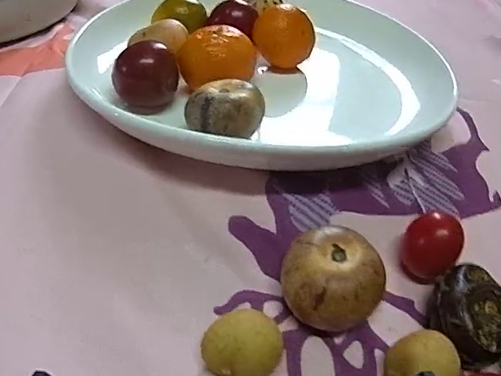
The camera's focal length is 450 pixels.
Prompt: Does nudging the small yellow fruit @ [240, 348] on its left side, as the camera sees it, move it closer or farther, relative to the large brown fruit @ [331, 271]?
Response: closer

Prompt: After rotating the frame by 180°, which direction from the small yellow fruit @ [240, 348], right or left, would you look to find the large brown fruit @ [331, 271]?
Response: left

